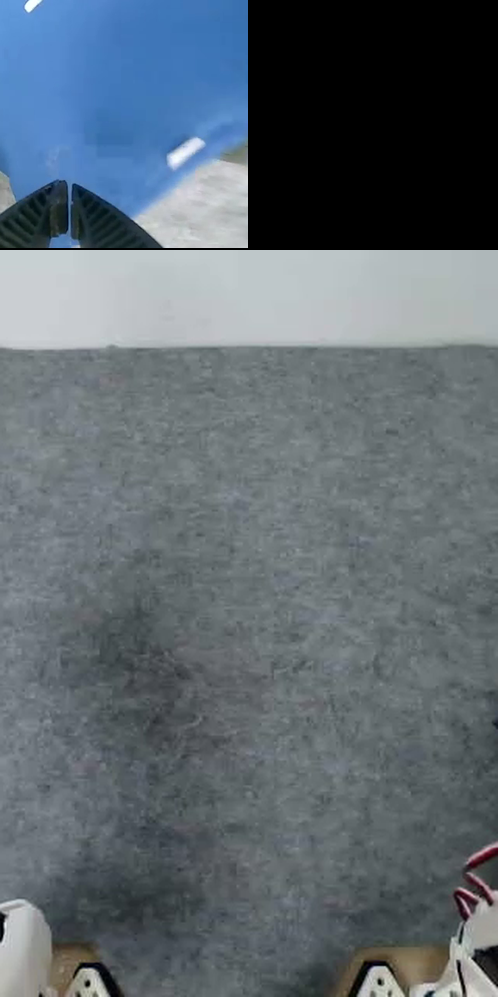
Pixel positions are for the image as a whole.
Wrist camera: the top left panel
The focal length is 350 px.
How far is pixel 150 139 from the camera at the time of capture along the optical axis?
14.6 centimetres

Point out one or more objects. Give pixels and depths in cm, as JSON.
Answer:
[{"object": "small white tag", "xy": [186, 150], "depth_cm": 14.4}, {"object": "blue shirt", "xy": [107, 49], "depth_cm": 13.7}]

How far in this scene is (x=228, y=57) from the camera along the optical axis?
14.4cm

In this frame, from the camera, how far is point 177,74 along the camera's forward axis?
0.14 m

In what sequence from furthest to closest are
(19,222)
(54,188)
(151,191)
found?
1. (151,191)
2. (54,188)
3. (19,222)

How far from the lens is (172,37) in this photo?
0.14m

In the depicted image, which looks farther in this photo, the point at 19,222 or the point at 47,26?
the point at 47,26

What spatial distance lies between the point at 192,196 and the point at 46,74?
0.15 meters

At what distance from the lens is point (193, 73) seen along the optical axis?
14.3 cm

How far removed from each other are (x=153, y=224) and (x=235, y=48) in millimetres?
151

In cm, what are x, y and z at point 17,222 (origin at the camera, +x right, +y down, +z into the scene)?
(-3.3, 3.0, 10.4)

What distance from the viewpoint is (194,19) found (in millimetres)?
139

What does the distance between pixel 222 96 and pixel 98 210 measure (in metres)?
0.07

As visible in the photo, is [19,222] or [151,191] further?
[151,191]

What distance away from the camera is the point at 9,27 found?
0.13 m

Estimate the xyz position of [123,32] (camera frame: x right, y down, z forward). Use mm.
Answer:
(0, -35, 136)

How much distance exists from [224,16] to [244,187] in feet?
0.47

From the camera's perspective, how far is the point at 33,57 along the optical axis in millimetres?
137
